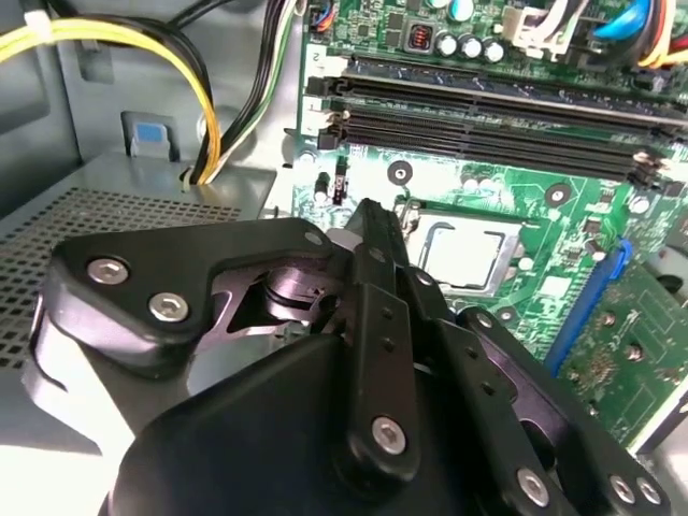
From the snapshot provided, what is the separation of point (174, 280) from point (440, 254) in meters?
0.158

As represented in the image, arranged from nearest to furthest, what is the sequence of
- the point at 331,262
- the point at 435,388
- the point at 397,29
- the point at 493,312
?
the point at 435,388
the point at 331,262
the point at 397,29
the point at 493,312

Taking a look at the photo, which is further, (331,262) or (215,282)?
(331,262)

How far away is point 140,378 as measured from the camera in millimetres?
68

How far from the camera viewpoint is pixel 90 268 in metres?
0.069

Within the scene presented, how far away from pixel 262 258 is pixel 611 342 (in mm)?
187

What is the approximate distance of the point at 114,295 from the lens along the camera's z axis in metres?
0.067

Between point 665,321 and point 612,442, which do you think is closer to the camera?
point 612,442

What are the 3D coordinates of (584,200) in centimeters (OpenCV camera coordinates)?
(11.4, -2.6, 20.0)

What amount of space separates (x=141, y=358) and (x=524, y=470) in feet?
0.207

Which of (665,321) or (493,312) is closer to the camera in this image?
(665,321)

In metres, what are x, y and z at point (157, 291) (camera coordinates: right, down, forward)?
(-0.031, 0.006, 0.072)

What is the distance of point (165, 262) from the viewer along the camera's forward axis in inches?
3.11

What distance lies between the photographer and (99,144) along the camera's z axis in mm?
207

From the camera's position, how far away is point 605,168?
0.609ft

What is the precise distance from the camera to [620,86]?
172mm

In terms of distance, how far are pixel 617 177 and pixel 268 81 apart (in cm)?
15.7

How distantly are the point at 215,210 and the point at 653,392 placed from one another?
0.643 feet

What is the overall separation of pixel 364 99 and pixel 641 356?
163mm

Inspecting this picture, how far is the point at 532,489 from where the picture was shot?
0.064 m

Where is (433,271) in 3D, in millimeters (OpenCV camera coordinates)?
(47, 8, 219)

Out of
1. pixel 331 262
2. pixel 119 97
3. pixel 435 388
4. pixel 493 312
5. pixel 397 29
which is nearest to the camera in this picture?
pixel 435 388

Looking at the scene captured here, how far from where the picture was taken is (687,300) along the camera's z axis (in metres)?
0.169
